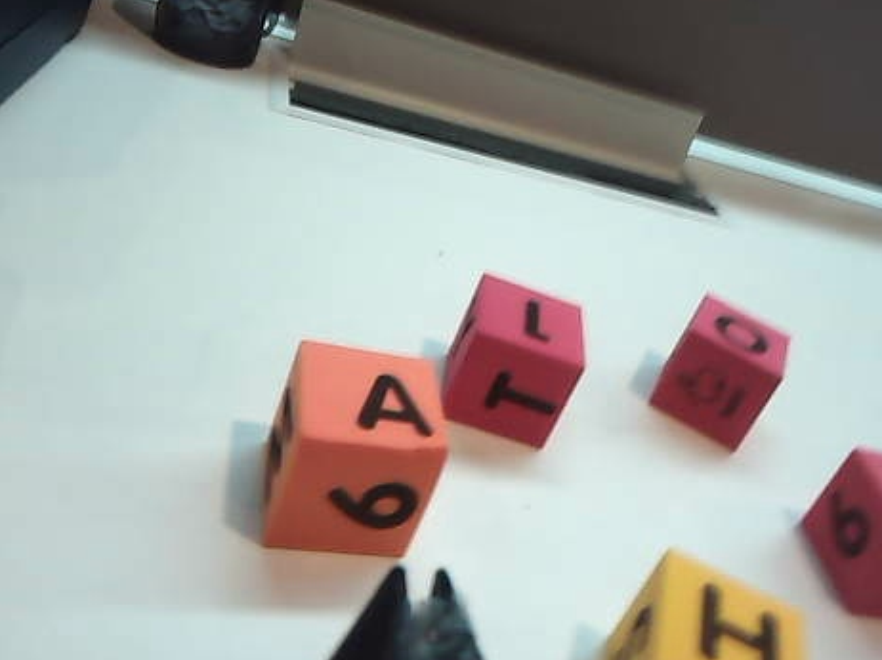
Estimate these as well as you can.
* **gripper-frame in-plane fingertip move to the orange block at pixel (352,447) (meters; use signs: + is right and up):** -0.040, -0.110
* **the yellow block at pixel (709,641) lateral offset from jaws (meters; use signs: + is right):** 0.070
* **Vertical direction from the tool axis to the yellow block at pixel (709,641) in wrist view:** down
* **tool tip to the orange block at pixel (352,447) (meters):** 0.189
